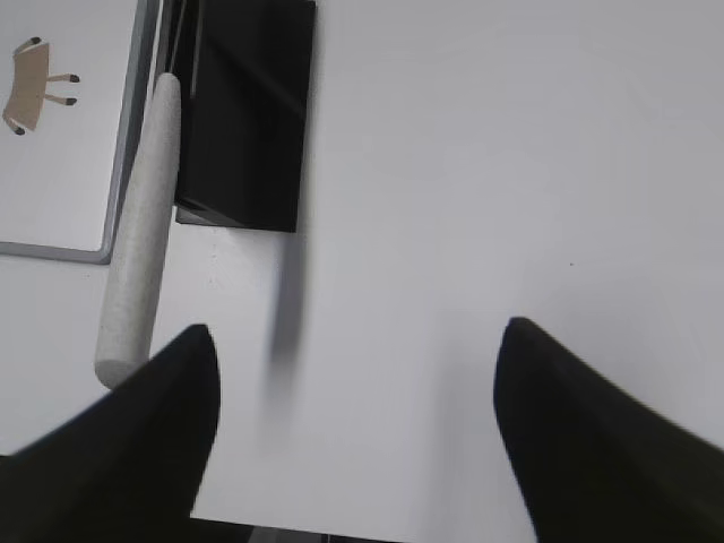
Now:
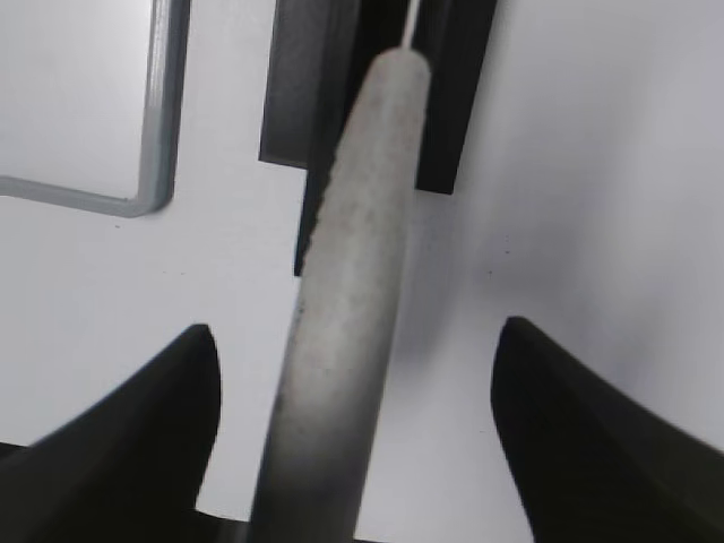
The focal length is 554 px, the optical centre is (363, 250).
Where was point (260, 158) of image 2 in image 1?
[177, 221]
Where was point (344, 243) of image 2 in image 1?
[146, 139]
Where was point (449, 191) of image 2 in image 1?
[293, 230]
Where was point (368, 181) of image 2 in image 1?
[155, 116]
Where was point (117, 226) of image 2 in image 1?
[85, 273]
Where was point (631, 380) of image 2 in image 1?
[442, 356]
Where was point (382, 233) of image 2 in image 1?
[162, 136]
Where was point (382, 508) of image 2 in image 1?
[273, 493]
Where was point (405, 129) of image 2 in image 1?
[171, 99]
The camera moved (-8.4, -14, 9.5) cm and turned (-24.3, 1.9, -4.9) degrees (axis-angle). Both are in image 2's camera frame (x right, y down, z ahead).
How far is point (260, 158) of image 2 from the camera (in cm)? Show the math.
Match in image 1: (177, 221)
Lens distortion: small
Without the rotation = (177, 221) rotated by (24.3, -1.9, 4.9) degrees = (145, -58)
Shift in y = -58 - 158 = -216 px
Pixels from centre = -58 - 250 = -308 px
Depth = (focal length * move down - pixels from centre * move ahead) / shift = (554 * (-14) - (-308) * 9.5) / (-216) = (-7756 - (-2926)) / (-216) = -4830 / (-216) = 22.4 cm
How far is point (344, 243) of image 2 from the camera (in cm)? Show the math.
Match in image 1: (146, 139)
Lens distortion: small
Without the rotation = (146, 139) rotated by (24.3, -1.9, 4.9) degrees = (99, -177)
Shift in y = -177 - 243 = -420 px
Pixels from centre = -177 - 250 = -427 px
Depth = (focal length * move down - pixels from centre * move ahead) / shift = (554 * (-14) - (-427) * 9.5) / (-420) = (-7756 - (-4056.5)) / (-420) = -3699.5 / (-420) = 8.8 cm
